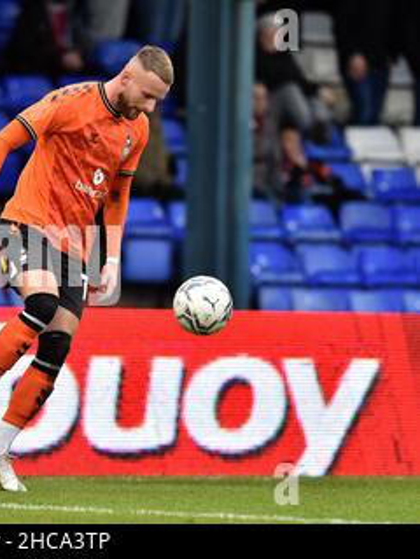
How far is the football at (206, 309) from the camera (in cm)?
1050.8
